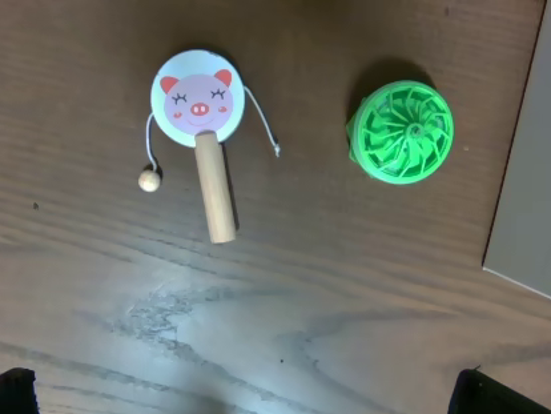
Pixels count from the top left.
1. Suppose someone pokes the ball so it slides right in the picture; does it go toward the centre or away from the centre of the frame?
Away from the centre.
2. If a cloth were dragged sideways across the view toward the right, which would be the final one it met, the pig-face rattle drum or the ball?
The ball.
